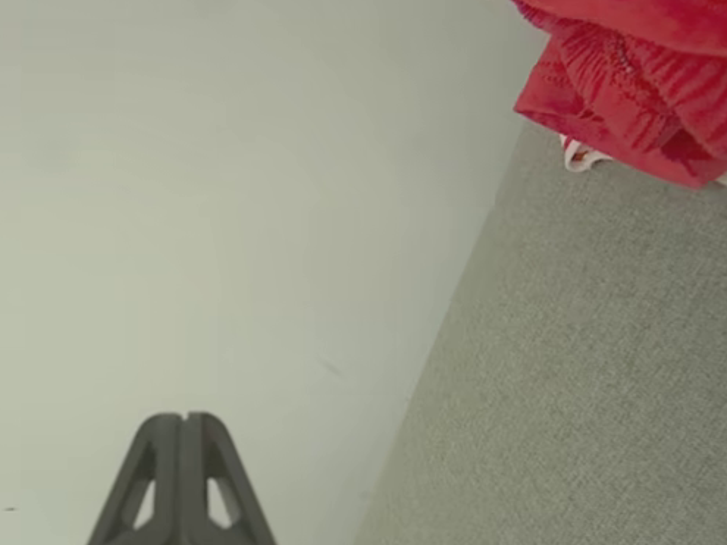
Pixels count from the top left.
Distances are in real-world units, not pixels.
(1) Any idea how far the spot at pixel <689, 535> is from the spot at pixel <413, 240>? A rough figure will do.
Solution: 348mm
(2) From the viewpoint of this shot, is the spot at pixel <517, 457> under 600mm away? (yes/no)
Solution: Yes
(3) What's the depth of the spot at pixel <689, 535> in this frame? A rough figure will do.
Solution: 219mm
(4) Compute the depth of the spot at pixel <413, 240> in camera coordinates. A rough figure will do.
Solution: 548mm
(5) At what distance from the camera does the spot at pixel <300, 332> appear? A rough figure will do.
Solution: 555mm
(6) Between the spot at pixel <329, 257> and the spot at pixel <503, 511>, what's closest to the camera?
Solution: The spot at pixel <503, 511>
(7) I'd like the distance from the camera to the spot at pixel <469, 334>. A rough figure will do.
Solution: 386mm
